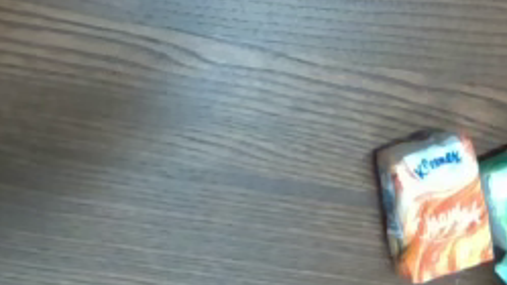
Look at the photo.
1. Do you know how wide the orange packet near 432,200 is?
5.5cm
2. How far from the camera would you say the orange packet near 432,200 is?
36.2cm
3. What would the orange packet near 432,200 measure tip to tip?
7.8cm
